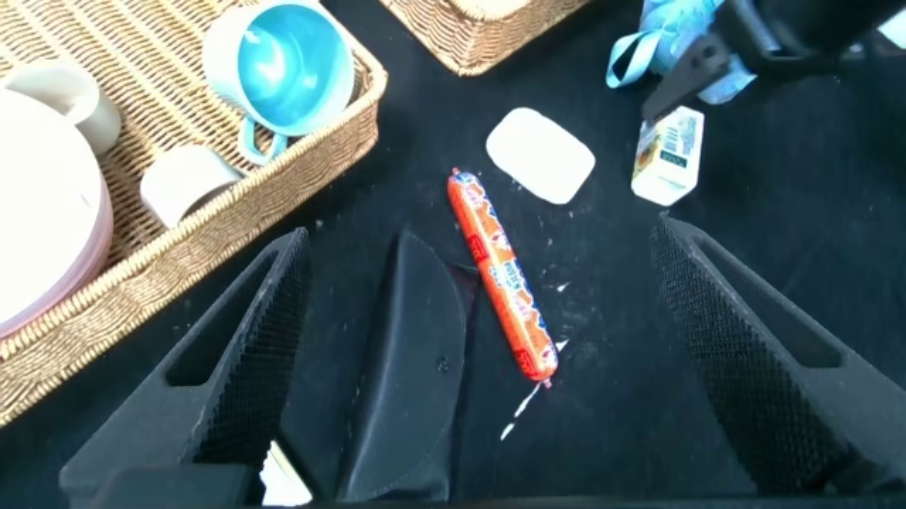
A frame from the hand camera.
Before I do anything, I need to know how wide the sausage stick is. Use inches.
1.1 inches
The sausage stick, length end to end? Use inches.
6.6 inches
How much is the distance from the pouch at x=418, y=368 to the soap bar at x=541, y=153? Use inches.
8.4 inches
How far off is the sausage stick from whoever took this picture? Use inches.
12.8 inches
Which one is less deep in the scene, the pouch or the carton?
the pouch
